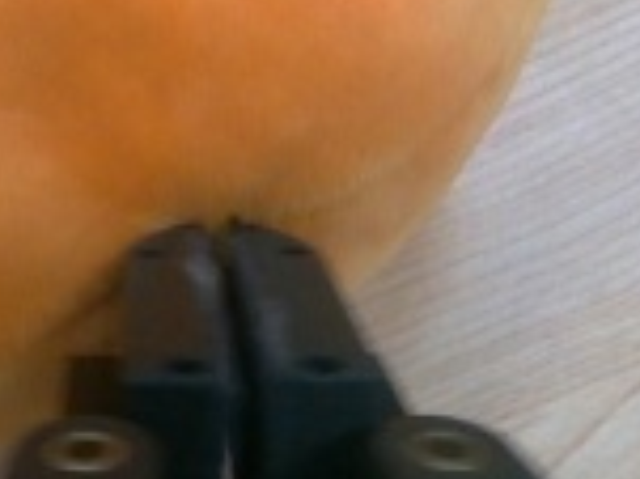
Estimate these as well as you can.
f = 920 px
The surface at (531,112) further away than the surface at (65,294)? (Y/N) Y.
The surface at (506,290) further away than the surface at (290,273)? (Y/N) Y.
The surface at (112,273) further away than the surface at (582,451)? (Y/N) N.
